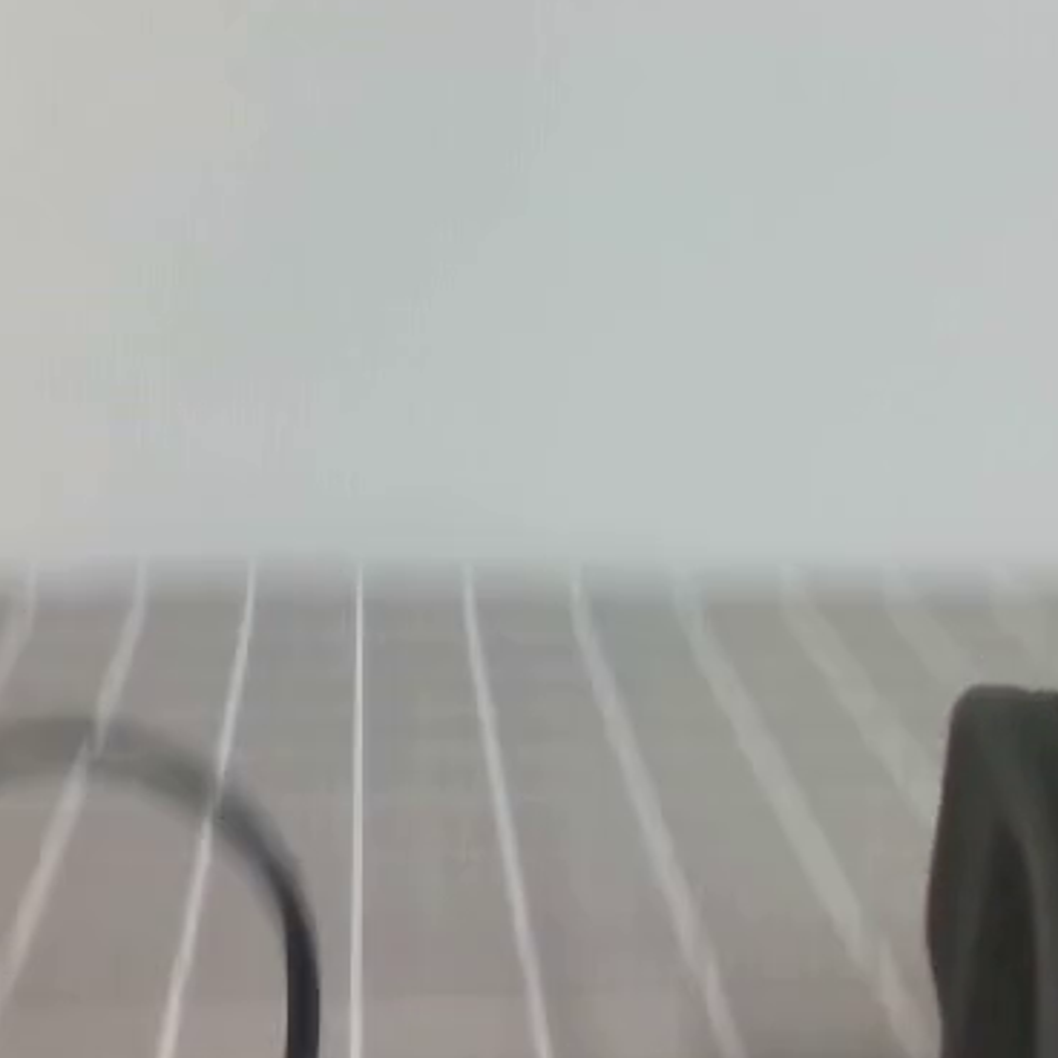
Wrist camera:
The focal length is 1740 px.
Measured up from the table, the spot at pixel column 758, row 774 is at 0 cm.
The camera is 27 cm above the table.
